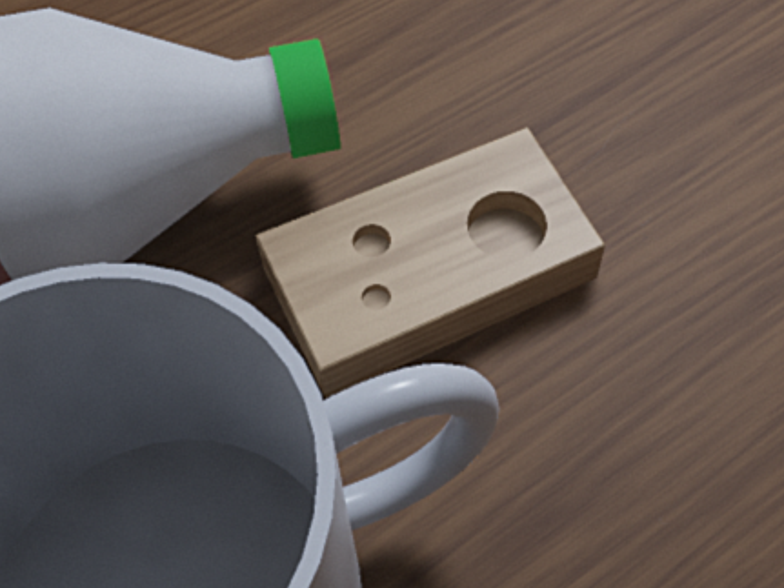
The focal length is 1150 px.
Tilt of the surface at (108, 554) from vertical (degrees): 90
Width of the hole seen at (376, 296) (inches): 0.3
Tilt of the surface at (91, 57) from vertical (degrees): 63
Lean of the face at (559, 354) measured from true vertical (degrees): 90
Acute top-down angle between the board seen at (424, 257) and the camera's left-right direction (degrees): 25
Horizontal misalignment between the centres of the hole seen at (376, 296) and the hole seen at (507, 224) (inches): 1.6
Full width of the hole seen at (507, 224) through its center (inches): 0.9
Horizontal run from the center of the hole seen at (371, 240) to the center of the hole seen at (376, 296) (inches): 0.7
